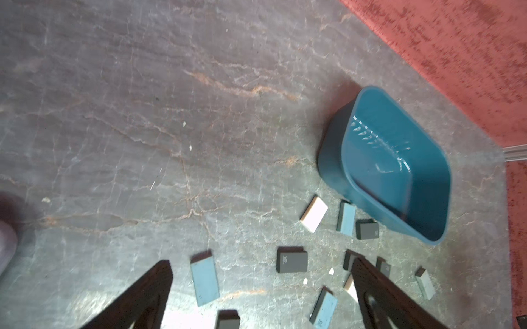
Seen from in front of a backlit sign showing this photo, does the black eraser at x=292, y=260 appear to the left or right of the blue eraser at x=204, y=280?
right
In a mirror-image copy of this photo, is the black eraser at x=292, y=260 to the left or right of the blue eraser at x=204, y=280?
left
